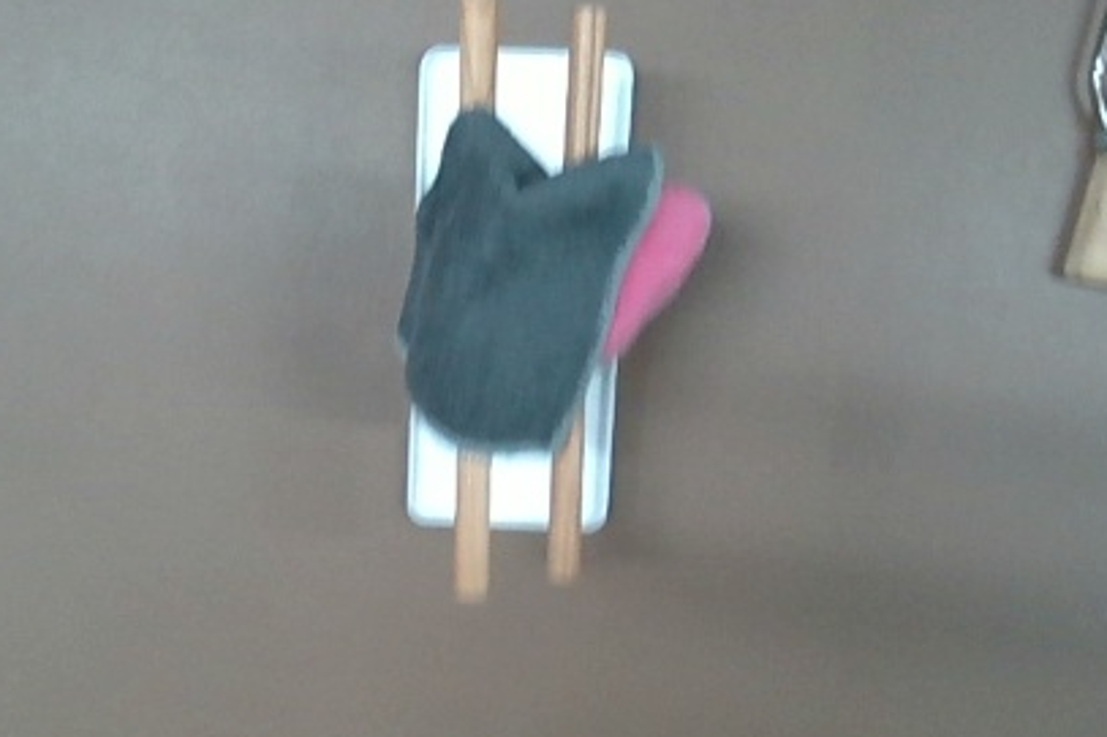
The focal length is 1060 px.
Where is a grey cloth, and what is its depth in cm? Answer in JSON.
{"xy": [520, 246], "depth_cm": 40.3}
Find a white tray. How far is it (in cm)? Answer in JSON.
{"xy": [531, 74], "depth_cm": 51.8}
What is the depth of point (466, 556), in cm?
45.5
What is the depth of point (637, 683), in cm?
58.0
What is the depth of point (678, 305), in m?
0.55
